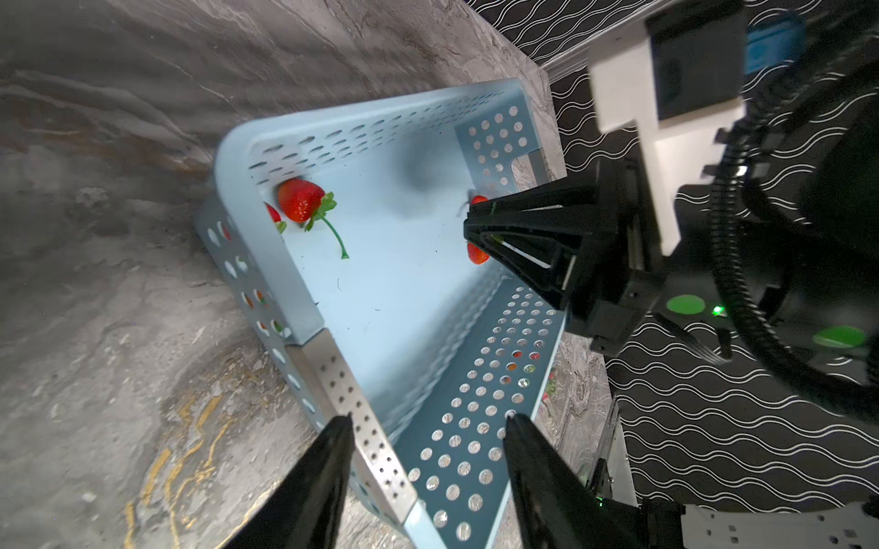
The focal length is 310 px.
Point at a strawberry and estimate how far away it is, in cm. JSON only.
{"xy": [303, 201], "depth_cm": 18.0}
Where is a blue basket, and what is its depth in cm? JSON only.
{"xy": [404, 336], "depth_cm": 24.5}
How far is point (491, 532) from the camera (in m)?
0.161
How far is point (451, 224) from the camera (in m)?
0.313
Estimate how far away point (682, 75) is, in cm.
11.7
